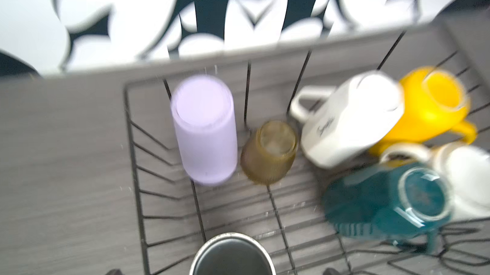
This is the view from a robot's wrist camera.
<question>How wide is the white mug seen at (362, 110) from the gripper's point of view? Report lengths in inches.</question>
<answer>3.1 inches</answer>
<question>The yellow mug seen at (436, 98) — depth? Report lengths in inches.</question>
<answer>9.4 inches</answer>
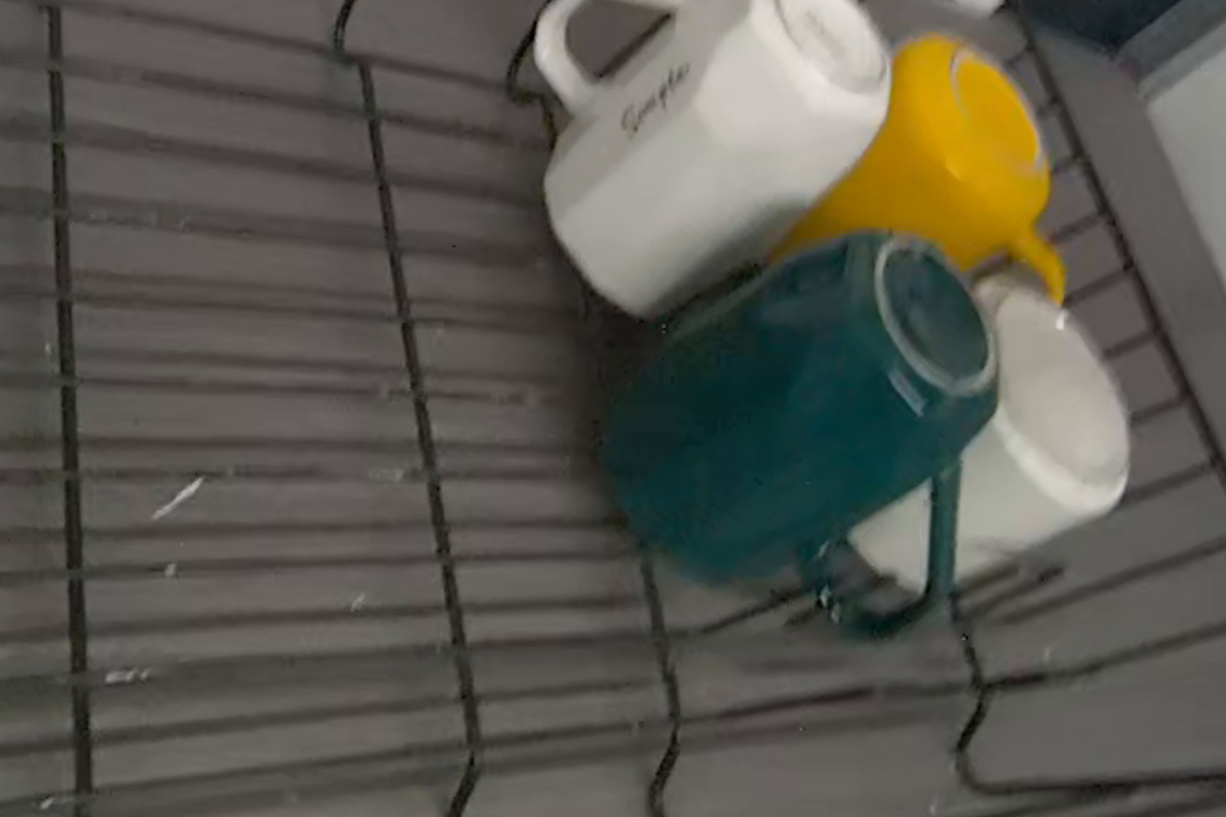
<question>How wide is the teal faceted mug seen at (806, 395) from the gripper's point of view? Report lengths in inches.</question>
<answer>4.0 inches</answer>
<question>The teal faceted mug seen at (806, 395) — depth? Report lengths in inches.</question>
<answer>13.9 inches</answer>
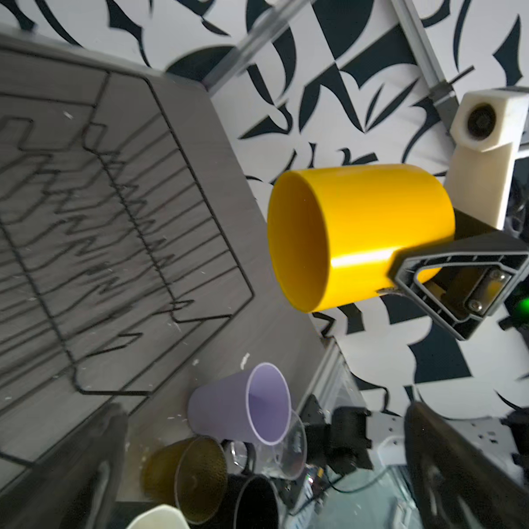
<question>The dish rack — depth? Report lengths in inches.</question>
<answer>12.9 inches</answer>
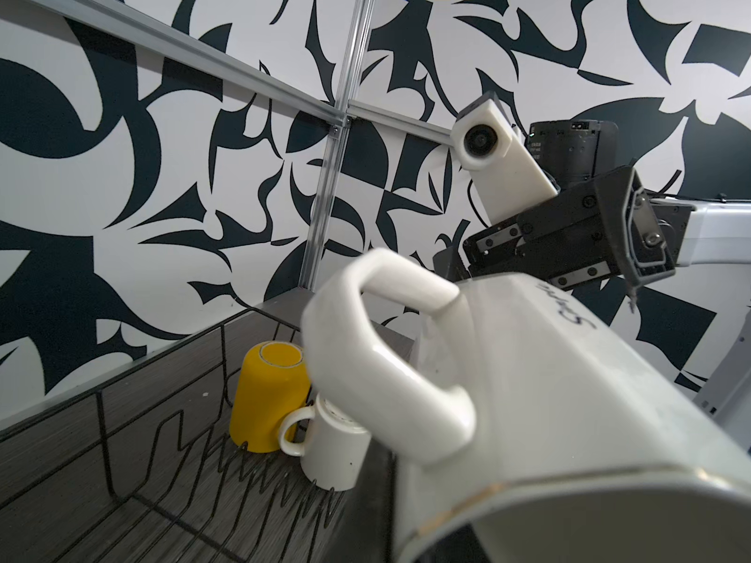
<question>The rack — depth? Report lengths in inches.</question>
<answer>12.6 inches</answer>
